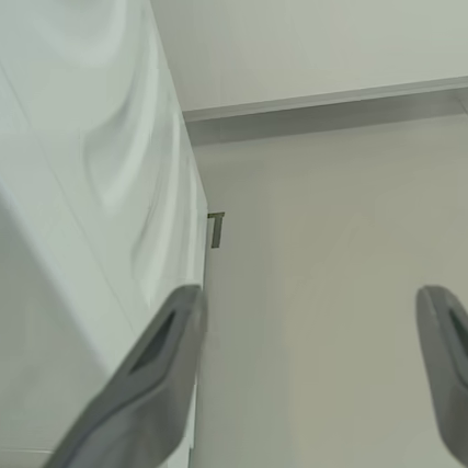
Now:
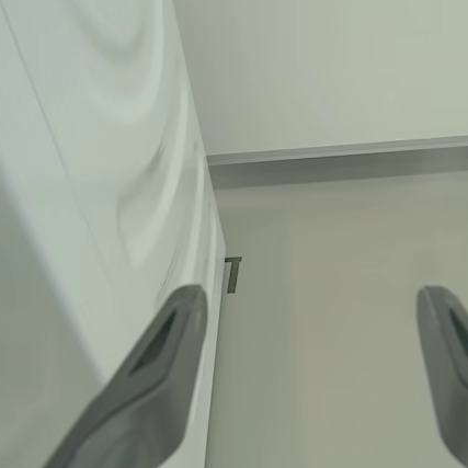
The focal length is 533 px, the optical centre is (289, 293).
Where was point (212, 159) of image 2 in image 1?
[188, 114]
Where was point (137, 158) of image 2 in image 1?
[103, 104]
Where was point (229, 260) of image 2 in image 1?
[212, 216]
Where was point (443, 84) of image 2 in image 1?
[420, 24]
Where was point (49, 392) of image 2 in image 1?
[26, 340]
